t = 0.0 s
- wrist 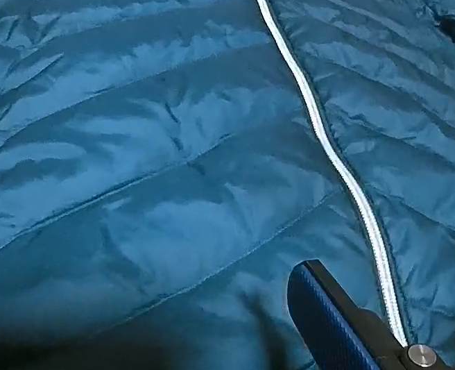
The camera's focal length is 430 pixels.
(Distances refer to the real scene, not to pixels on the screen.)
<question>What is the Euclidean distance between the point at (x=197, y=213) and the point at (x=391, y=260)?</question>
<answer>Around 9 centimeters.</answer>
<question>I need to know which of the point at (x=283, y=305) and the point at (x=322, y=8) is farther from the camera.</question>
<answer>The point at (x=322, y=8) lies farther out.</answer>
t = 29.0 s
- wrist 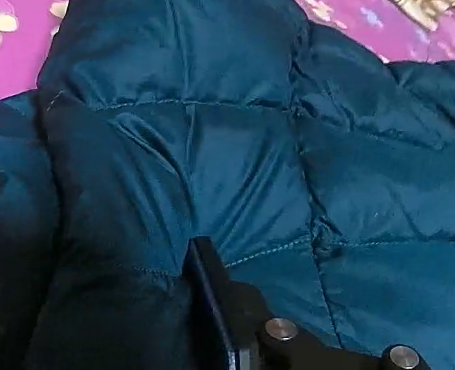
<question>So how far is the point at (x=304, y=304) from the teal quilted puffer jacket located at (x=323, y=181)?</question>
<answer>I get 4 centimeters.</answer>
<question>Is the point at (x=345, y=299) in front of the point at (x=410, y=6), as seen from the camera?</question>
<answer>yes</answer>
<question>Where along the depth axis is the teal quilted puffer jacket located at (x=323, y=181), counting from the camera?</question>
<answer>About 14 centimeters.</answer>
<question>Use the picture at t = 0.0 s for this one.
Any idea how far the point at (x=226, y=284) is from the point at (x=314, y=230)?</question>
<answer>That's roughly 5 centimeters.</answer>
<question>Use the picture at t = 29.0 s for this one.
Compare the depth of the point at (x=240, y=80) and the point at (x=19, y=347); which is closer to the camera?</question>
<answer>Pretty sure it's the point at (x=19, y=347).</answer>
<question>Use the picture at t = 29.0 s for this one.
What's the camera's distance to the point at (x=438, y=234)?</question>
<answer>Depth: 16 centimeters.</answer>
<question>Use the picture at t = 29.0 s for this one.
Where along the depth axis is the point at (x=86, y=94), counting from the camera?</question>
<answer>Close to 13 centimeters.</answer>
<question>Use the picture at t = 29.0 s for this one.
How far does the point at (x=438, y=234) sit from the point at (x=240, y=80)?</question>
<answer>Roughly 10 centimeters in a straight line.</answer>
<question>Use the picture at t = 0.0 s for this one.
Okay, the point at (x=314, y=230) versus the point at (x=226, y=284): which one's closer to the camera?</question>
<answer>That would be the point at (x=226, y=284).</answer>
